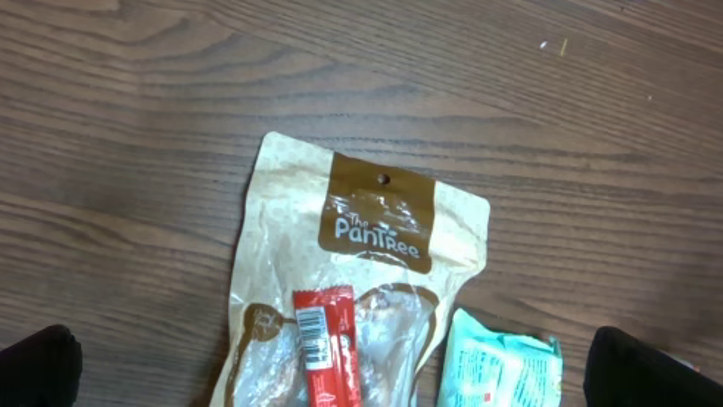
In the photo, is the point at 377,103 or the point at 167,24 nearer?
the point at 167,24

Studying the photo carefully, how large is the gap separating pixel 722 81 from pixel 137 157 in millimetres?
432

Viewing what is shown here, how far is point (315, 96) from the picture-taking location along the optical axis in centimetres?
29.1

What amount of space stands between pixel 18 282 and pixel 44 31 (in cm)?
13.7

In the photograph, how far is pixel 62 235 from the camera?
0.821ft

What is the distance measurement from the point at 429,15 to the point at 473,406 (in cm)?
24.8

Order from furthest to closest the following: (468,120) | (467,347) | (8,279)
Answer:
(468,120) > (467,347) > (8,279)

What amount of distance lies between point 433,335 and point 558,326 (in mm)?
102

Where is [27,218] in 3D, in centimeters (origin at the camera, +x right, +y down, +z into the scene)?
(-18.1, 0.9, 24.5)

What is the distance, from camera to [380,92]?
0.30m

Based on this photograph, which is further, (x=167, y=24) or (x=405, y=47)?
(x=405, y=47)

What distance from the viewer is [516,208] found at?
333mm

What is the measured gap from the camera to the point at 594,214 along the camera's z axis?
352mm

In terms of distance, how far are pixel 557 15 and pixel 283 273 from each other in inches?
10.32

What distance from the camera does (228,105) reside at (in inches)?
10.85

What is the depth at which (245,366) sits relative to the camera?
263 mm

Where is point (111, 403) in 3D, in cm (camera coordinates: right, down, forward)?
(-13.9, 11.1, 25.9)

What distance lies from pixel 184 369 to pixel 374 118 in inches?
7.37

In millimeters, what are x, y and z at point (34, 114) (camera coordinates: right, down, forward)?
(-178, -48, 245)

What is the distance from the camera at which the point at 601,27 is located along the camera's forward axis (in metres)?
0.35

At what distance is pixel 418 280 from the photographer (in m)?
0.28

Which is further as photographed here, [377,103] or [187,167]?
[377,103]

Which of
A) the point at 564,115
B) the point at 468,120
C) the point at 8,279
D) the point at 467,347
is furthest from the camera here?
the point at 564,115
